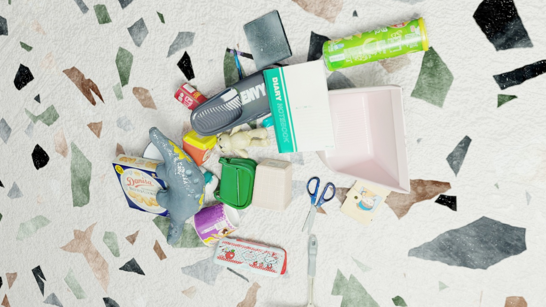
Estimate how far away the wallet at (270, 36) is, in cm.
105.3
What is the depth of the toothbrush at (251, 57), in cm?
108.0
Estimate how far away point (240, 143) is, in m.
1.092
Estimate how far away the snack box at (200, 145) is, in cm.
117.0
